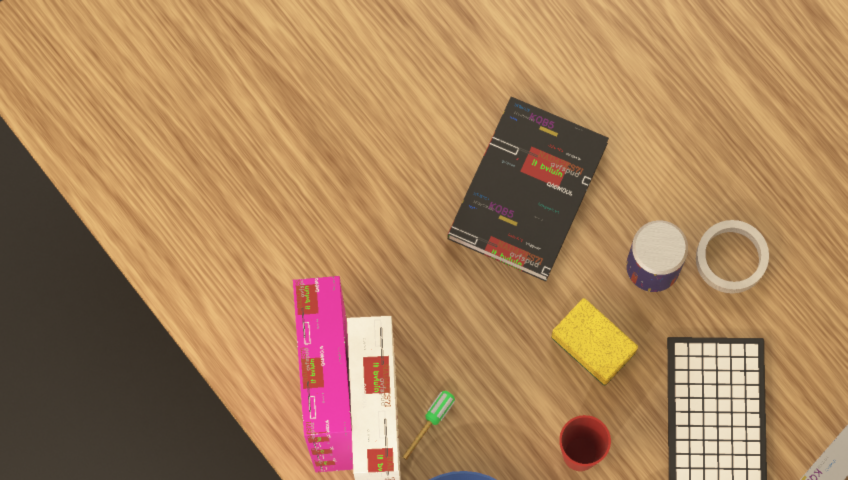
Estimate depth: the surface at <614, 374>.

roughly 3.21 meters

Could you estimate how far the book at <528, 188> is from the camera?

roughly 3.27 meters

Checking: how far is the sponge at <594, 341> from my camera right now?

roughly 3.20 meters

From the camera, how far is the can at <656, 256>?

roughly 3.16 meters

